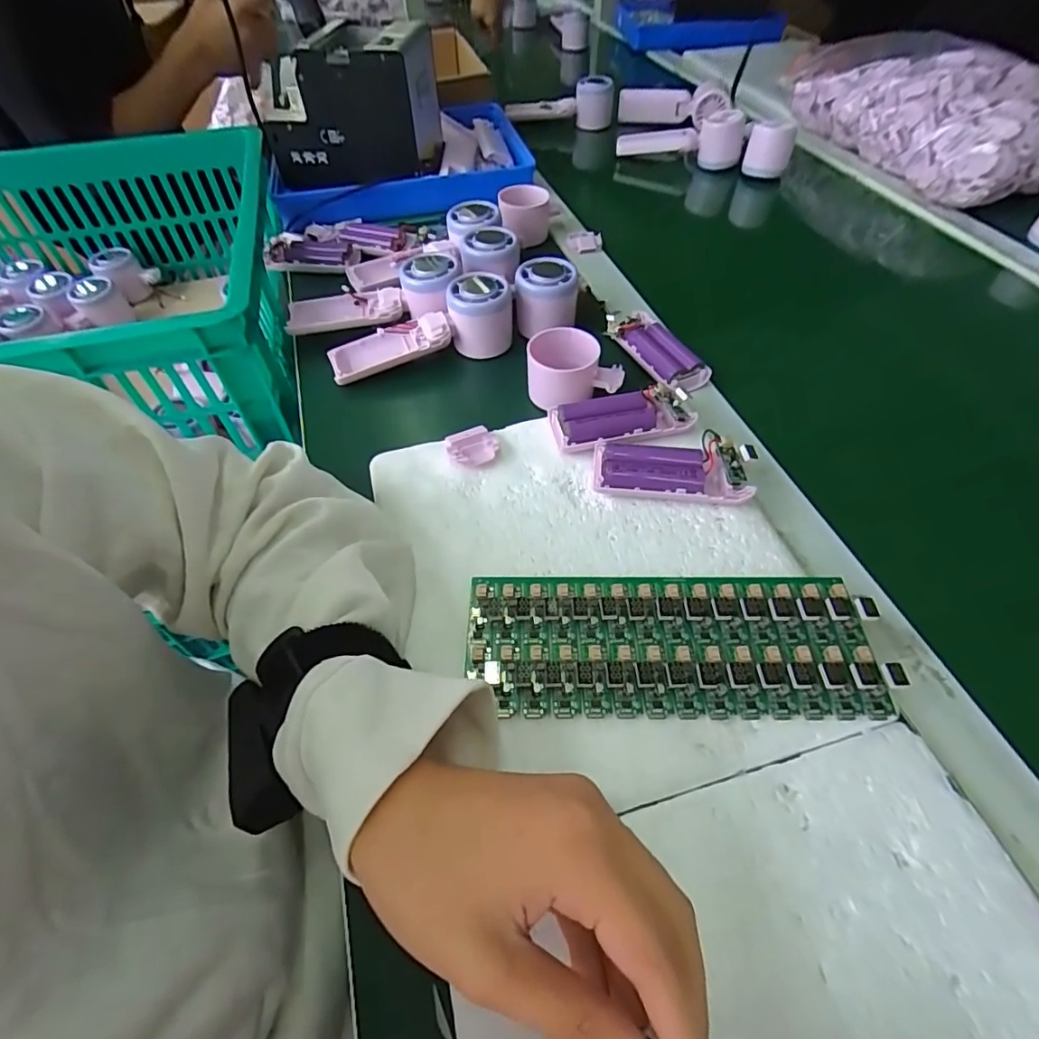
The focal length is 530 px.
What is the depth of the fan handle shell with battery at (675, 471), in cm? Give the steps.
Edge pixels: (594, 454), (756, 460)
True size ≈ 11.1 cm
Size in pixels = √((756 - 594)² + (460 - 454)²) = 162 px
Depth = focal length × true size / size in pixels = 530 × 11.1 / 162 = 36.3 cm
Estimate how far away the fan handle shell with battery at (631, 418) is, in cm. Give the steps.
Edge pixels: (556, 442), (696, 412)
True size ≈ 10.7 cm
Size in pixels = √((696 - 556)² + (442 - 412)²) = 143 px
Depth = focal length × true size / size in pixels = 530 × 10.7 / 143 = 39.7 cm
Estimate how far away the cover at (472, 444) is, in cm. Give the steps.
Edge pixels: (448, 456), (497, 440)
True size ≈ 3.8 cm
Size in pixels = √((497 - 448)² + (456 - 440)²) = 52 px
Depth = focal length × true size / size in pixels = 530 × 3.8 / 52 = 38.7 cm
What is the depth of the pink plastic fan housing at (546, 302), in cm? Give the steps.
Edge pixels: (529, 259), (529, 339)
True size ≈ 7.3 cm
Size in pixels = 339 - 259 = 80 px
Depth = focal length × true size / size in pixels = 530 × 7.3 / 80 = 48.4 cm
